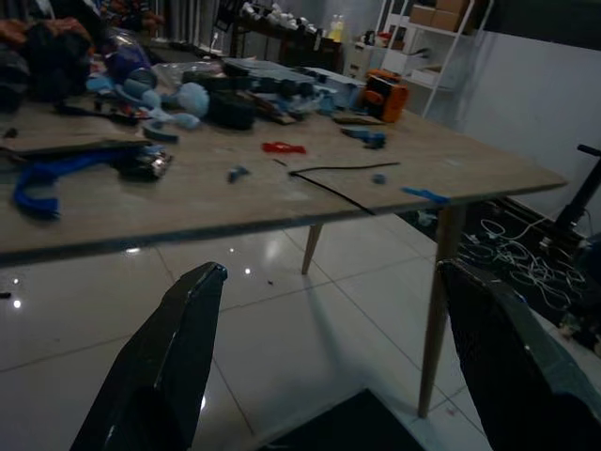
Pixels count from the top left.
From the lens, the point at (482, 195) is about 22.7 inches away.
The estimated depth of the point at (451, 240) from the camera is 31.4 inches.
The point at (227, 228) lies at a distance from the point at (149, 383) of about 11.8 inches.
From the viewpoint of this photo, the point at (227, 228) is 14.2 inches away.
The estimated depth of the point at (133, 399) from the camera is 2.6 inches.
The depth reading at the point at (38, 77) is 20.6 inches.
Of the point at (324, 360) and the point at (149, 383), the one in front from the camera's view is the point at (149, 383).
